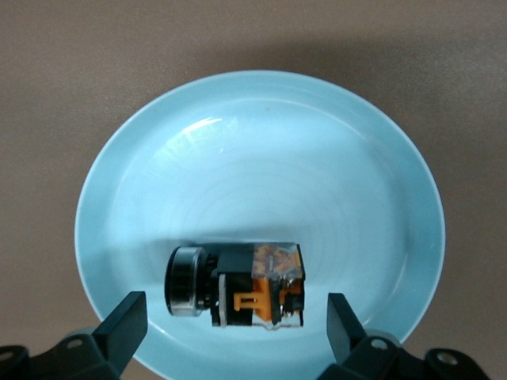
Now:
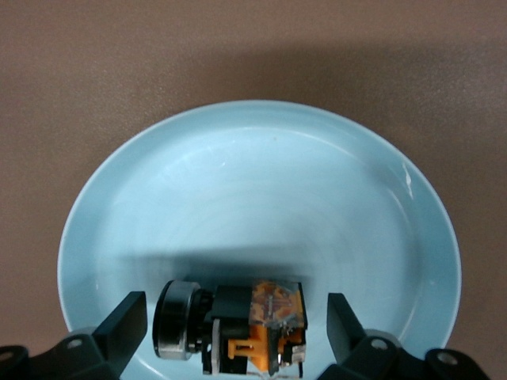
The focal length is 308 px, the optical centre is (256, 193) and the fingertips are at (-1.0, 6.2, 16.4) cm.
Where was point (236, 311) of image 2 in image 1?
[239, 266]
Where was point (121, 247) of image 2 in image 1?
[131, 222]
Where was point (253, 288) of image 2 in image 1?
[255, 250]
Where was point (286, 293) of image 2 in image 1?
[285, 253]
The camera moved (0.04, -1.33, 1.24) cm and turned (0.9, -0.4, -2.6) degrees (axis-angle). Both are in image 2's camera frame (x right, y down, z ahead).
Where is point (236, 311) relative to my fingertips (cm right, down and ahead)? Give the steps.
Match in image 1: (239, 266)
Lens distortion: small
Corrected for the turn = (239, 266) rotated by (-0.9, 0.4, 2.6) degrees = (238, 270)
Shift in y = 270 − 311 = -41 px
Pixels from centre = 270 − 193 = 77 px
Depth = (focal length × move down − pixels from centre × move ahead) / shift = (308 × (-1.33) − 77 × 1.24) / (-41) = (-409.64 − 95.48) / (-41) = -505.12 / (-41) = 12.3 cm
Right of the camera = (x − centre x) × depth / focal length = (236 − 256) × 12.3 / 308 = -0.8 cm
Down from the camera = (y − centre y) × depth / focal length = (311 − 193) × 12.3 / 308 = 4.7 cm
Offset = (right, down, depth) − fingertips = (-0.8, 4.7, 12.3) − (-1.0, 6.2, 16.4) = (0.2, -1.5, -4.1) cm
Would closing now pinch that exact spot? no
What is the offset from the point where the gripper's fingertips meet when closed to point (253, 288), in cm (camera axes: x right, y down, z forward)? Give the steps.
Match in image 1: (255, 250)
Lens distortion: small
Corrected for the turn = (255, 250) rotated by (-0.9, 0.4, 2.6) degrees = (254, 255)
Shift in y = 255 − 288 = -33 px
Pixels from centre = 255 − 193 = 62 px
Depth = (focal length × move down − pixels from centre × move ahead) / shift = (308 × (-1.33) − 62 × 1.24) / (-33) = (-409.64 − 76.88) / (-33) = -486.52 / (-33) = 14.7 cm
Right of the camera = (x − centre x) × depth / focal length = (253 − 256) × 14.7 / 308 = -0.1 cm
Down from the camera = (y − centre y) × depth / focal length = (288 − 193) × 14.7 / 308 = 4.5 cm
Offset = (right, down, depth) − fingertips = (-0.1, 4.5, 14.7) − (-1.0, 6.2, 16.4) = (0.9, -1.7, -1.7) cm
Would closing now pinch that exact spot? maybe
